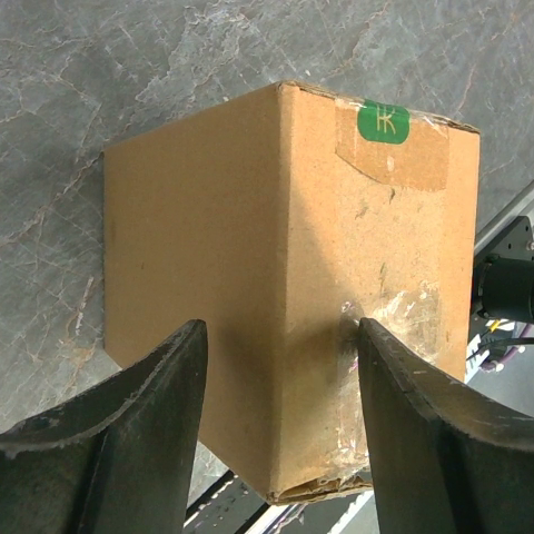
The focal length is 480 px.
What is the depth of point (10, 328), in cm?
25.1
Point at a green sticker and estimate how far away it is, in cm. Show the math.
Position in the image: (381, 119)
Endpoints: (379, 141), (387, 104)
Apparent size = sqrt((387 - 379)^2 + (141 - 104)^2) = 38 px
Real size: about 1.2 cm
Distance = focal length * real size / apparent size = 480 * 1.2 / 38 = 15.2 cm
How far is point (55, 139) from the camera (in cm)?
25.4
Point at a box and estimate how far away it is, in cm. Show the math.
Position in the image: (289, 203)
Endpoints: (291, 82), (291, 501)
Apparent size = 501 - 82 = 419 px
Real size: about 11.7 cm
Distance = focal length * real size / apparent size = 480 * 11.7 / 419 = 13.4 cm
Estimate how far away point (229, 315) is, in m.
0.152
